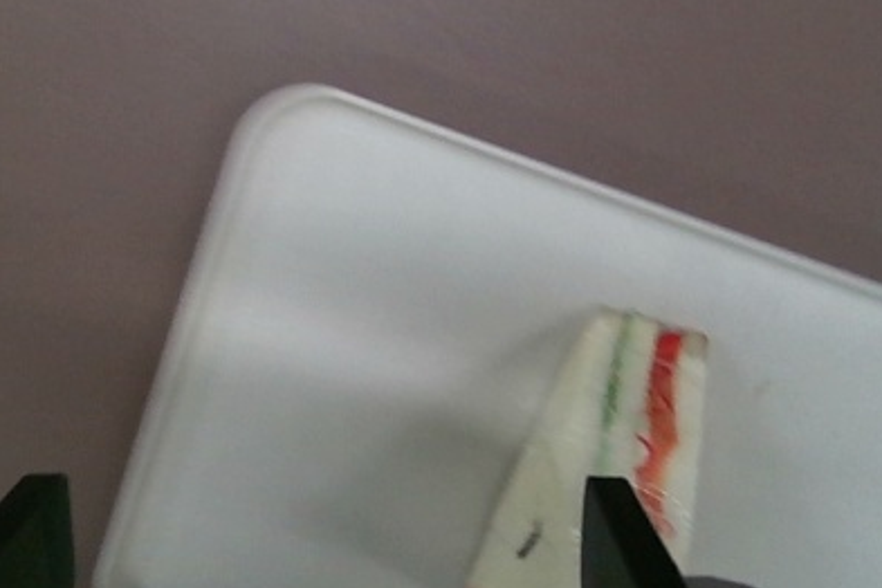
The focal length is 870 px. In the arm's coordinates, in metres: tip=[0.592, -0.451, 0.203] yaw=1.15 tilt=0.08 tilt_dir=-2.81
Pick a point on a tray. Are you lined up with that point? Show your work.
Tray: at (348, 290)
Spot straight below the gripper: (395, 285)
Offset right in the picture ≈ -0.019 m
Offset up in the picture ≈ -0.002 m
Picture right, in the arm's axes = (cos(yaw), sin(yaw)) = (cos(1.15), sin(1.15)) = (0.408, 0.913)
Picture up, in the arm's axes = (-sin(yaw), cos(yaw)) = (-0.913, 0.408)
Move = offset right · picture right + offset up · picture up = -0.019 · (0.408, 0.913) + (-0.002) · (-0.913, 0.408) = (-0.006, -0.018) m
Target = tip + move = (0.592, -0.451) + (-0.006, -0.018) = (0.586, -0.469) m
Distance to move = √((-0.006)² + (-0.018)²) = 0.019 m
Lined up (within 0.02 m)? 0.019 < 0.02, so yes
